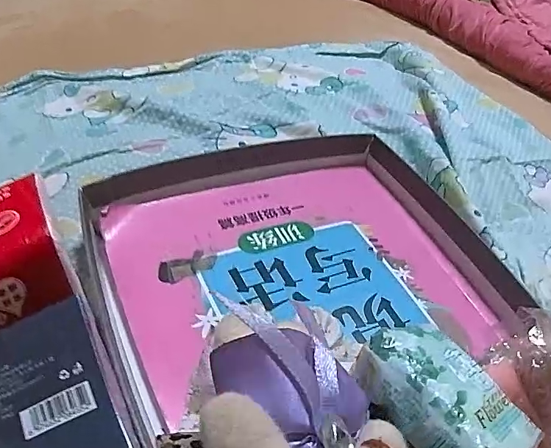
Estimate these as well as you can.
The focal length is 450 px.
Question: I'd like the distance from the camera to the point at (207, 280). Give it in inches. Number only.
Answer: 10.2

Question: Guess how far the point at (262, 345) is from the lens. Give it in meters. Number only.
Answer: 0.108

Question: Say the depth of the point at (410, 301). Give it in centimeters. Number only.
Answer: 26.1

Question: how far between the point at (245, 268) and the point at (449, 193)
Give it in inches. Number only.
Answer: 6.7

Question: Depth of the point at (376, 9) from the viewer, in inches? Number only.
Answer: 32.6

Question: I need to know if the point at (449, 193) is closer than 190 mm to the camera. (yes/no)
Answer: no

